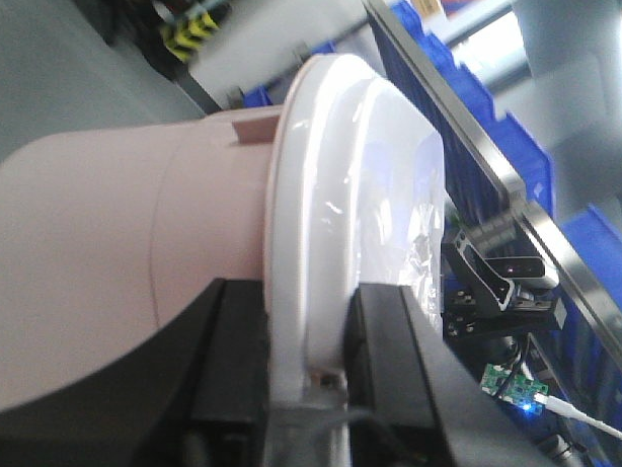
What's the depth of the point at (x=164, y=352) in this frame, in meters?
0.080 m.
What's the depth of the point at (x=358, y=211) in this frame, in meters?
0.113 m.
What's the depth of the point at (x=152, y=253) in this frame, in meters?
0.126 m.
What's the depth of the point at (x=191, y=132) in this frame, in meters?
0.151 m.
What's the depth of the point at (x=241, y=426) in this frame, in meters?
0.075 m.
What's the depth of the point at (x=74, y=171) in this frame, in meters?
0.148 m.
